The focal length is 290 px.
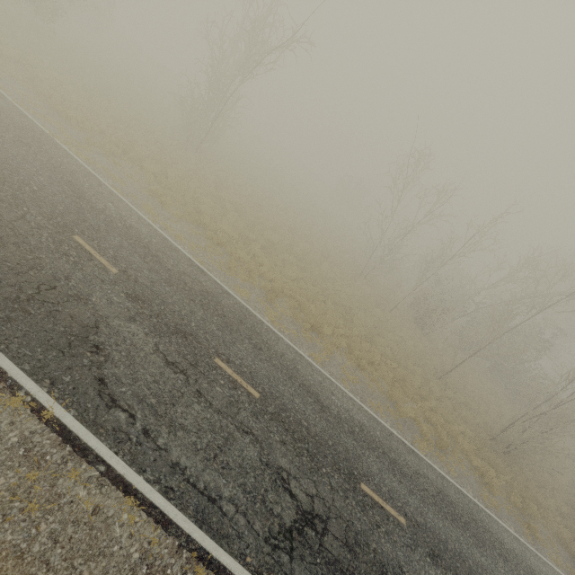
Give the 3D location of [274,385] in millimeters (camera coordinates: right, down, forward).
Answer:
(-434, 3275, 9570)

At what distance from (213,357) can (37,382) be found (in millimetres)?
4131

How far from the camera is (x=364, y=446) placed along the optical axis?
33.2ft

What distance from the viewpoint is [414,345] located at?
2220 centimetres

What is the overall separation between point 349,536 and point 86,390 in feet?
24.0

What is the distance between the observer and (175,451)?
6344 mm

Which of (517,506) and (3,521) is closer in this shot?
(3,521)

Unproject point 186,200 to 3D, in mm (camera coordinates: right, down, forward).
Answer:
(-5729, -4915, 16297)

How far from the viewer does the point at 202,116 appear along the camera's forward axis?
68.1ft

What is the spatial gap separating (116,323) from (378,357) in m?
12.9

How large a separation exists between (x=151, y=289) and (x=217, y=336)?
2.63 metres

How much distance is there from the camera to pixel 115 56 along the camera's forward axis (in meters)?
31.1

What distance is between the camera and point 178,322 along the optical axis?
29.5 ft

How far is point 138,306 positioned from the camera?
8.52 meters

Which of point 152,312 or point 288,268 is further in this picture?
point 288,268

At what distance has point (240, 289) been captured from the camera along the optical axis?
1276cm

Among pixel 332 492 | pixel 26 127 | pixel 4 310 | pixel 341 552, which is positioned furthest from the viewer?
pixel 26 127

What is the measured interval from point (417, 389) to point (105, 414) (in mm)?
15781

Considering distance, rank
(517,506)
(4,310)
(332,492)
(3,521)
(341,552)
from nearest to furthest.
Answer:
(3,521), (4,310), (341,552), (332,492), (517,506)

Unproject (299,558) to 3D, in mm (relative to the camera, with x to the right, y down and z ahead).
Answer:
(266, 5937, 6301)

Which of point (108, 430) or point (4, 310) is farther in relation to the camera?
point (4, 310)

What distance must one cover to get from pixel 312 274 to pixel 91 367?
15083 millimetres

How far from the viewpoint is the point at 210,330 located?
9648 mm
